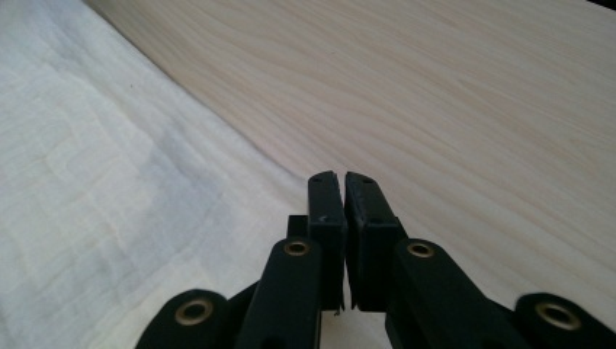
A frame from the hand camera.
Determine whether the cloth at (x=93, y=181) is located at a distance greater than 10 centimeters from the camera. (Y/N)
Y
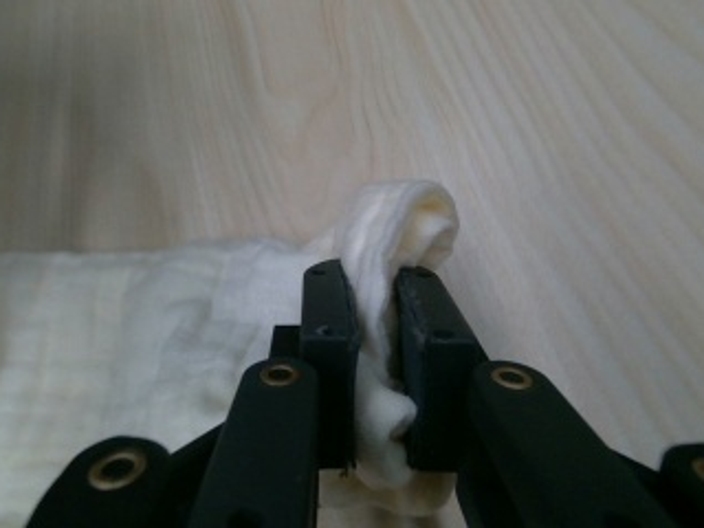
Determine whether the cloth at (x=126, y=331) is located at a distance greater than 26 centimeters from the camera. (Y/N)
N
